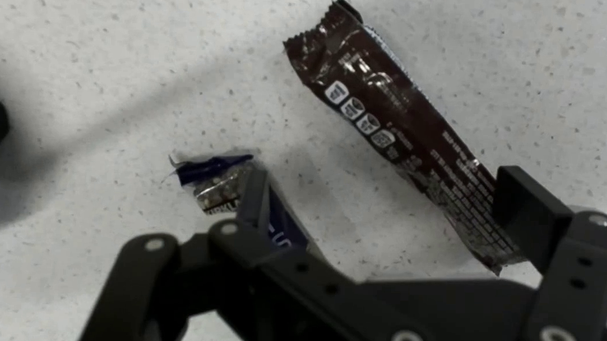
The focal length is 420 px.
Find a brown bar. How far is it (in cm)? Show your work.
Position in the image: (405, 134)
Edge pixels: (313, 28), (518, 262)
Apparent size = √((518 - 313)² + (262 - 28)²) = 311 px
Physical size ≈ 12.8 cm
Depth = focal length · physical size / apparent size = 420 · 12.8 / 311 = 17.3 cm
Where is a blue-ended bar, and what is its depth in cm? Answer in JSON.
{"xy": [218, 186], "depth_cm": 20.0}
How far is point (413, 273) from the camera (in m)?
0.219
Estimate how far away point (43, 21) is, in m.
0.194
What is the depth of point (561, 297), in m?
0.082
